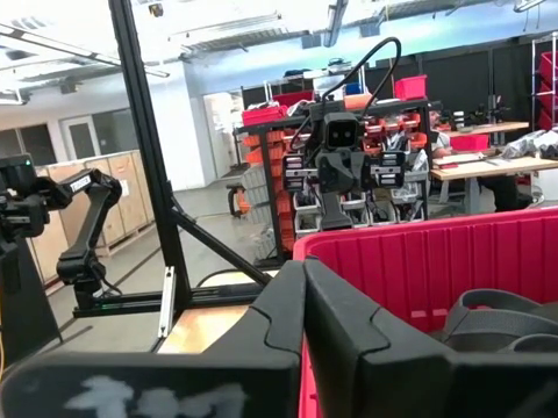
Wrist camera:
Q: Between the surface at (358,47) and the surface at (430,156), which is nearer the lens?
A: The surface at (430,156).
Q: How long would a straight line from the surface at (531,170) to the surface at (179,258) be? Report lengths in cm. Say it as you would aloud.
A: Two hundred twenty-six centimetres.
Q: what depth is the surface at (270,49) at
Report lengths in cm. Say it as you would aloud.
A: Five hundred fifty-three centimetres.
